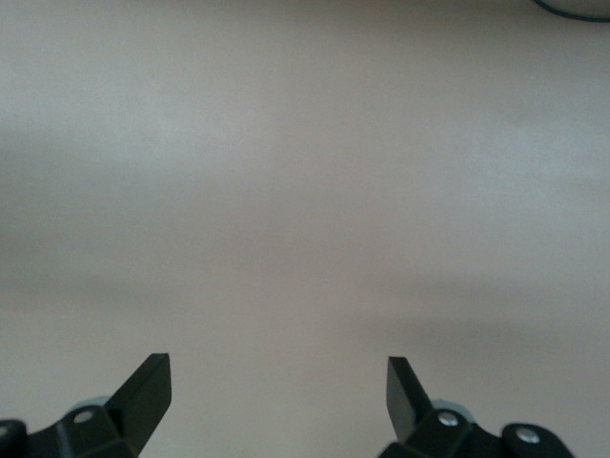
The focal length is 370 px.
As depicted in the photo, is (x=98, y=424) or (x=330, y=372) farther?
(x=330, y=372)

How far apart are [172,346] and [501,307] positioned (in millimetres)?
530

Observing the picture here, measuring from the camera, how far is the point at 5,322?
593 mm

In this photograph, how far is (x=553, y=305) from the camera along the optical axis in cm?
57.6

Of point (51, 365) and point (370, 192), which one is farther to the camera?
point (51, 365)

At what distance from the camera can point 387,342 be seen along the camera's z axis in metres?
0.59

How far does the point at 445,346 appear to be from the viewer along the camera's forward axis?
586 mm

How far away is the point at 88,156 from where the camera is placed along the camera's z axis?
563 mm

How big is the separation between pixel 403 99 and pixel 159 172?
1.262 feet

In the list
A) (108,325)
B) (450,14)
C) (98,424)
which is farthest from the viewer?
(108,325)

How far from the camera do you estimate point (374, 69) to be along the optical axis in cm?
54.3

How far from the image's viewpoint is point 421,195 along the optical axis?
561 millimetres

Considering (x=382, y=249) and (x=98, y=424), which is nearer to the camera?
(x=98, y=424)

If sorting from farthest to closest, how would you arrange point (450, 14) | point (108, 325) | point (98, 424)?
point (108, 325)
point (450, 14)
point (98, 424)

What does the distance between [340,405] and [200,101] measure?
528mm

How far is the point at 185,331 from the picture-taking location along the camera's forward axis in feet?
1.94

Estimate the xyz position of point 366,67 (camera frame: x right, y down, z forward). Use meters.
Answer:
(0.087, -0.241, 0.542)

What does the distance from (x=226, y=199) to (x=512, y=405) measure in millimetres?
566

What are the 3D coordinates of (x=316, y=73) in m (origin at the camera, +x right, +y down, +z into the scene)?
(0.014, -0.232, 0.545)

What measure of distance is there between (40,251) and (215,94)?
373 millimetres

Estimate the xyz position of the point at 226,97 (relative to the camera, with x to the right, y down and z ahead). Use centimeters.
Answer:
(-12.1, -19.9, 55.0)

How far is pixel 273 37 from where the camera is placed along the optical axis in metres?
0.54

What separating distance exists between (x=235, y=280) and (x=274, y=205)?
13.2 cm
